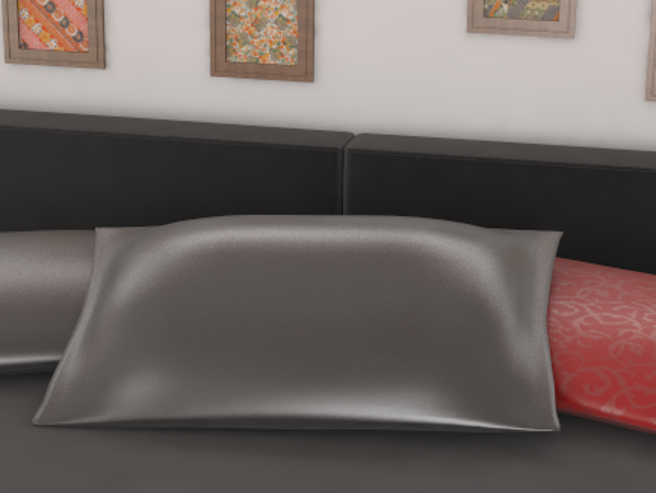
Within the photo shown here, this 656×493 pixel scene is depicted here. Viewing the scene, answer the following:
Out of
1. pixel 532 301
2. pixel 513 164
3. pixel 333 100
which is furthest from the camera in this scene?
pixel 333 100

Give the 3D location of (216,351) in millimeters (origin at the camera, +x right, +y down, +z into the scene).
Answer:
(-149, 143, 1854)

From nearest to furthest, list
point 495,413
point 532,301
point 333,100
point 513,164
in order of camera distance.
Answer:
point 495,413
point 532,301
point 513,164
point 333,100

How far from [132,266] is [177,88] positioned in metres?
0.72

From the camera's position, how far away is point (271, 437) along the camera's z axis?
184cm

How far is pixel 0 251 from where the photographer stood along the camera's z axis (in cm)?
215

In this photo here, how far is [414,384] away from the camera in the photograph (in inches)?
71.0

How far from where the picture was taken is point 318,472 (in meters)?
1.73

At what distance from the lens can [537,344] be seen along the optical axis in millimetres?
1887

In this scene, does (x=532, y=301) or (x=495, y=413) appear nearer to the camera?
(x=495, y=413)

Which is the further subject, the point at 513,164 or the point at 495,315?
the point at 513,164

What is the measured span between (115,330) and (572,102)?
101 cm

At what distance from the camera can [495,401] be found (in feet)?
5.90

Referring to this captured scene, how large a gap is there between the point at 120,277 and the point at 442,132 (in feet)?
2.63

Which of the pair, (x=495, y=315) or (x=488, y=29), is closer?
(x=495, y=315)

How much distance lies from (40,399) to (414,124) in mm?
936

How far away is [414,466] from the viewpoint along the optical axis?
1.75 metres

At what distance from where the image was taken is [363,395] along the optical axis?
1806 millimetres

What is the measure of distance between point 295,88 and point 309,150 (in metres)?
0.21

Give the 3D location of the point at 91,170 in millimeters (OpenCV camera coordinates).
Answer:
(-430, -140, 2517)

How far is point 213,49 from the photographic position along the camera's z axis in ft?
8.49

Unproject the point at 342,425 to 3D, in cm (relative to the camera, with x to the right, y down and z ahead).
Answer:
(2, 24, 181)

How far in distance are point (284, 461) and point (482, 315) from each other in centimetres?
34
